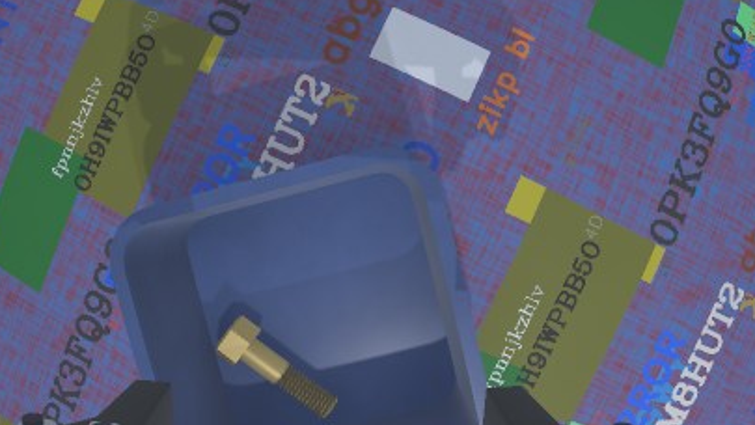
how far to strafe and how far to raise or lower to aim at the point at column 515, row 40
(Unit: metres) Format: JSON Positive means right and down.

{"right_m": 0.084, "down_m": -0.112}

how much do i slide the jaws over and up or down so they're lined up on the point at column 522, row 248
(Unit: metres) Format: JSON Use signs: + is right and down.

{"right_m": 0.086, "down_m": -0.018}

How far does the arm still need to advance before the fingertips are even with the point at column 515, row 40, in metres? Format: JSON

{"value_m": 0.134}

Are my finger tips less than 0.05 m off from the bolt seen at column 273, row 366? Format: JSON

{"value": false}

Which of the bin seen at column 323, row 317 and the point at column 49, row 282 sits nearer to my fingertips? Format: JSON

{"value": "bin seen at column 323, row 317"}

if the hand moves 0.08 m straight ahead, does it still fall short of the point at column 522, row 248
Format: JSON

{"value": true}

